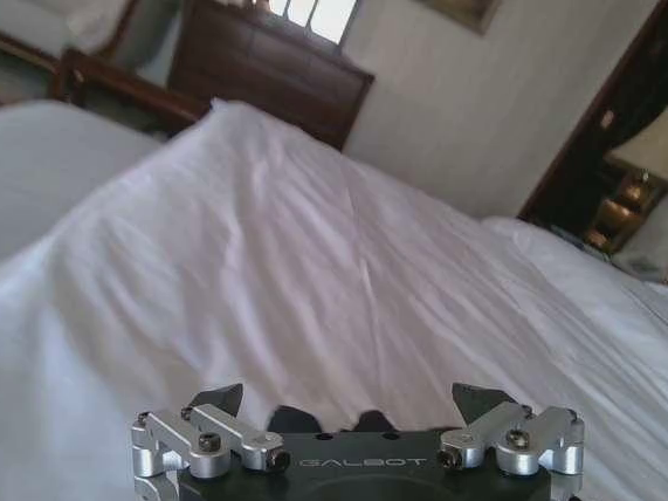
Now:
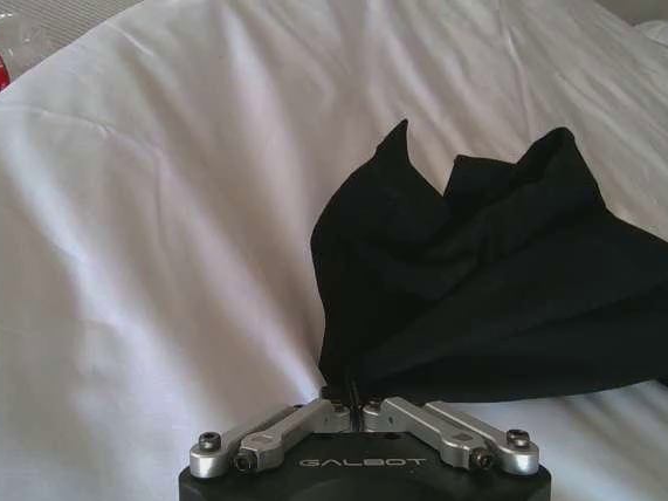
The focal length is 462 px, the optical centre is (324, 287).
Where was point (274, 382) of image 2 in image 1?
out of view
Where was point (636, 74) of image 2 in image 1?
[484, 278]
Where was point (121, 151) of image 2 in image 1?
out of view
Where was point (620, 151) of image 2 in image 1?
[472, 376]
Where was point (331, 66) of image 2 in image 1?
[166, 352]
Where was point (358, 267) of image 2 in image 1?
out of view
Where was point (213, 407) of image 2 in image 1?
out of view
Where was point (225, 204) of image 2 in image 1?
out of view
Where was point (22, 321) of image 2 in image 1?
out of view
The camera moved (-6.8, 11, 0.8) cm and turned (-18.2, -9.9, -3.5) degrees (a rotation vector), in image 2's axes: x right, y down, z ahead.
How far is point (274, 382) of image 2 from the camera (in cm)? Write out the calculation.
In image 1: out of view, so can't triangulate
Depth by eye ≈ 17.5 cm
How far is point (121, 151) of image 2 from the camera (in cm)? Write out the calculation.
In image 1: out of view, so can't triangulate
Depth by eye ≈ 22.0 cm
